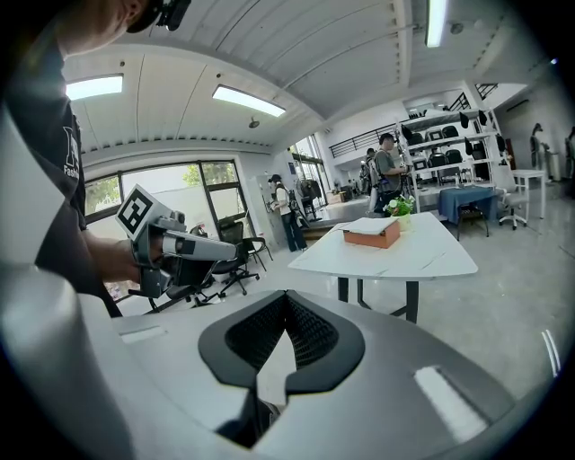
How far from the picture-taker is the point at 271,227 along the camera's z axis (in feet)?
10.53

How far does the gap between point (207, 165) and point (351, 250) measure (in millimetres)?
3487

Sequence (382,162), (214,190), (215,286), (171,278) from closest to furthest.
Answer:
(171,278), (382,162), (215,286), (214,190)

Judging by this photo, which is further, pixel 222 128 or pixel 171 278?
pixel 222 128

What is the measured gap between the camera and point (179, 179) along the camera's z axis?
2.35m

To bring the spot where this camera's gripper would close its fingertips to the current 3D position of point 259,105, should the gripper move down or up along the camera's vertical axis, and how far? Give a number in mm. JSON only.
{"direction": "up", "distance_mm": 1838}

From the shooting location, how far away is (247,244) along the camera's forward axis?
225.0cm

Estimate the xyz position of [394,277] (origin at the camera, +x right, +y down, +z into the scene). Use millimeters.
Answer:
(319, 156, 332)

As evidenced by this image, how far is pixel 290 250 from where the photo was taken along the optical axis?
2980 millimetres

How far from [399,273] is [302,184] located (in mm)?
4616

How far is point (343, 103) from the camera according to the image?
230.1 cm

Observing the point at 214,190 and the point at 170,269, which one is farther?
the point at 214,190

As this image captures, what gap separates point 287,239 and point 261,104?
2.52 meters

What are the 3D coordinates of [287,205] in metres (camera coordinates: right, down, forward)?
(-0.007, -0.415, 2.815)

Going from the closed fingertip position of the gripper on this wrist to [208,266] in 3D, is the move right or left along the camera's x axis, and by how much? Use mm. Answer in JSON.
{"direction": "left", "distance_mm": 124}

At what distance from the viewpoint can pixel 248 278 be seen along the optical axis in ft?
7.25

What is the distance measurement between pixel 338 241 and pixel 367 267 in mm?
329

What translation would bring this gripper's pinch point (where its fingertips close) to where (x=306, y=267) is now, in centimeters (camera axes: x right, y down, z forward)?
(8.8, 13.1, 46.8)

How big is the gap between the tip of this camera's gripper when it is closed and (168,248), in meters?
0.17

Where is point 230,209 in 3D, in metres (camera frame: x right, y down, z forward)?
(-1.456, -0.385, 3.257)

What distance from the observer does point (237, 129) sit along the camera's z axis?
2.52 m

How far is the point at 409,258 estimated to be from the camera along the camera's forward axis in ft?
1.23

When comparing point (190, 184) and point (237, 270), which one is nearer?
point (237, 270)

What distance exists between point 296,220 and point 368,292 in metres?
1.99

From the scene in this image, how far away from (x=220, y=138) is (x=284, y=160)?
2336 mm

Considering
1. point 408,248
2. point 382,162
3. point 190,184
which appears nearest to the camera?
point 408,248

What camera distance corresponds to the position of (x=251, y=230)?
3612 millimetres
